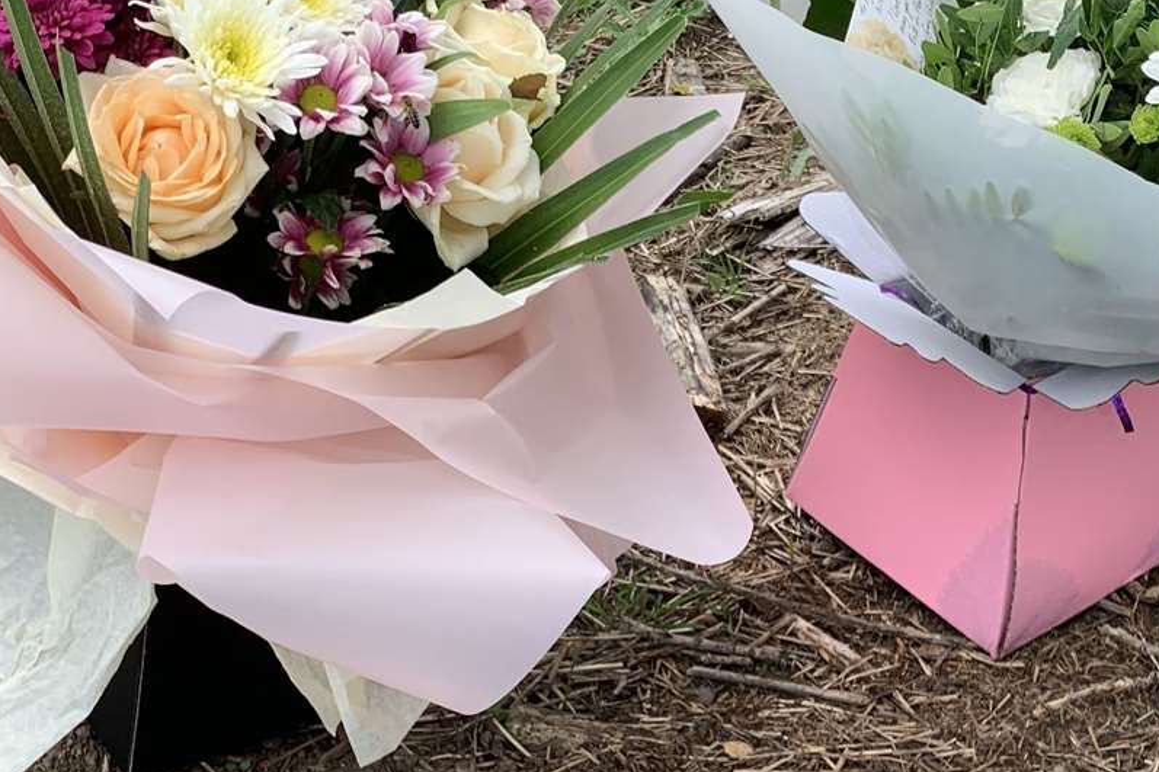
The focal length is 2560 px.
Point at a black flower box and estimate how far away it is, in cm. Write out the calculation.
Position in the image: (194, 692)
Endpoints: (87, 716), (288, 678)
Span in pixels = √((288 − 87)² + (716 − 678)²) = 205 px
Actual span ≈ 9.3 cm
Depth = focal length × actual span / span in pixels = 2560 × 9.3 / 205 = 116.1 cm
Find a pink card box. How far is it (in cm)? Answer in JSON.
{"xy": [1001, 487], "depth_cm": 125.0}
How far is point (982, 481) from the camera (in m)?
1.259
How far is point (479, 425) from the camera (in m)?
1.020
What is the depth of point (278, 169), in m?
1.039
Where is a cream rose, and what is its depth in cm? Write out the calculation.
Position in the image: (480, 167)
Endpoints: (467, 263), (489, 67)
Span in pixels = √((489 − 467)² + (263 − 67)²) = 197 px
Actual span ≈ 8.1 cm
Depth = focal length × actual span / span in pixels = 2560 × 8.1 / 197 = 105.3 cm
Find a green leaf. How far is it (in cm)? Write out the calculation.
Position in the image: (573, 205)
Endpoints: (479, 275), (711, 112)
Span in pixels = √((711 − 479)² + (275 − 112)²) = 284 px
Actual span ≈ 12.0 cm
Depth = focal length × actual span / span in pixels = 2560 × 12.0 / 284 = 108.2 cm
